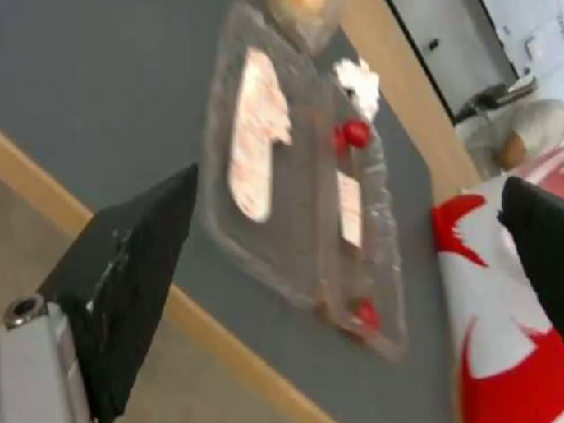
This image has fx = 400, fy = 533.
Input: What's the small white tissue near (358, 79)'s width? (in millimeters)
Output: 41mm or so.
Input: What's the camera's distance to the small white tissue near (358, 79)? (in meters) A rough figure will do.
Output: The camera is 0.47m from the small white tissue near (358, 79).
